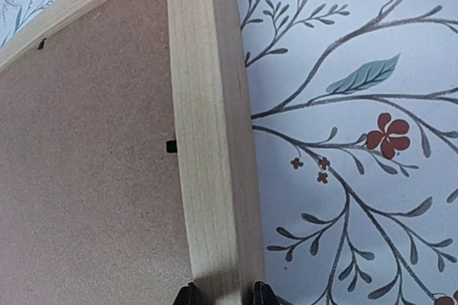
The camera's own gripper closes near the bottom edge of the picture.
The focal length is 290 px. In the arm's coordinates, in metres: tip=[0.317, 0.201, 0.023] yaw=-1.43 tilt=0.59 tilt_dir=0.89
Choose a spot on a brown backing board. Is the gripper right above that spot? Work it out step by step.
Brown backing board: pixel (67, 204)
Going straight down, the gripper lands at: (226, 298)
Error right in the image ≈ -0.097 m
Error up in the image ≈ 0.025 m
Image right, in the arm's axes = (cos(yaw), sin(yaw)) = (cos(-1.43), sin(-1.43)) = (0.140, -0.990)
Image up, in the arm's axes = (-sin(yaw), cos(yaw)) = (0.990, 0.140)
Move = error right * image right + error up * image up = -0.097 * (0.140, -0.990) + 0.025 * (0.990, 0.140) = (0.011, 0.100) m
Goal = tip + move = (0.317, 0.201) + (0.011, 0.100) = (0.328, 0.301) m
Distance to move = sqrt(0.011^2 + 0.100^2) = 0.101 m
Lined up (within 0.02 m)? 0.101 >= 0.02, so no
